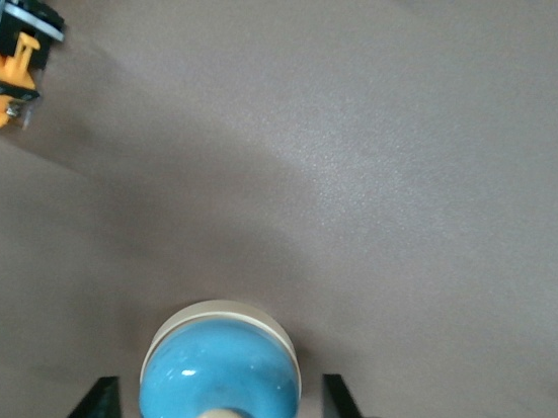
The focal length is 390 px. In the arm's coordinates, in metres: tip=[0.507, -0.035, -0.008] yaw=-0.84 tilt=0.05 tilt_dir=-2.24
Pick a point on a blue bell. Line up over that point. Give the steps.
Blue bell: at (221, 397)
Where the gripper would land: (220, 387)
Gap right in the image ≈ 0.002 m
Gap up in the image ≈ 0.017 m (as if seen from straight overhead; perspective puts the point's pixel below the landing spot)
Image right, in the arm's axes = (cos(yaw), sin(yaw)) = (cos(-0.84), sin(-0.84)) = (0.667, -0.745)
Image up, in the arm's axes = (-sin(yaw), cos(yaw)) = (0.745, 0.667)
Move = gap right × image right + gap up × image up = 0.002 × (0.667, -0.745) + 0.017 × (0.745, 0.667) = (0.014, 0.010) m
Target = tip + move = (0.507, -0.035) + (0.014, 0.010) = (0.521, -0.025) m
Distance to move = √(0.014² + 0.010²) = 0.017 m
Lined up already (within 0.02 m)? 0.017 < 0.02, so yes
